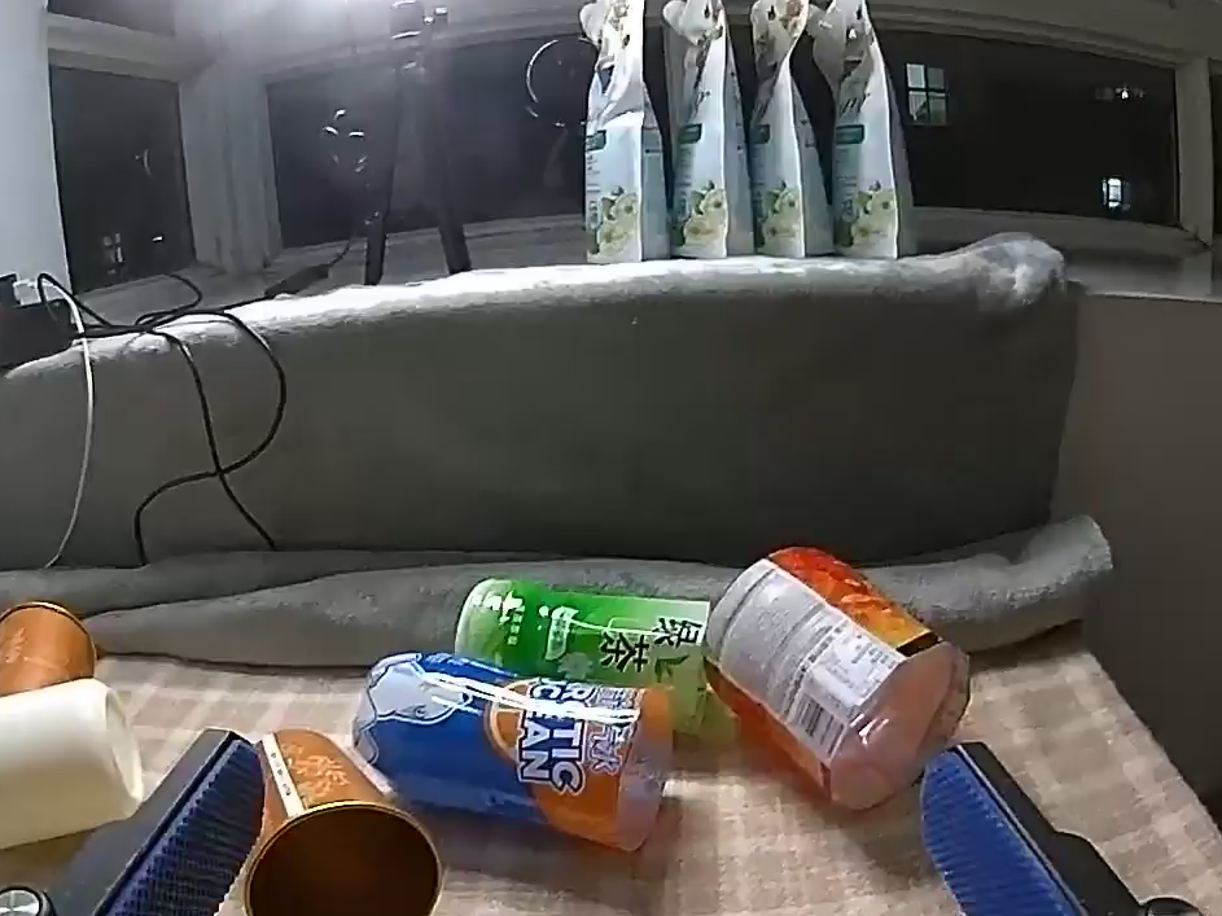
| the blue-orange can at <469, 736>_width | 2.3 inches |
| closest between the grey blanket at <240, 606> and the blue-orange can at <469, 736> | The blue-orange can |
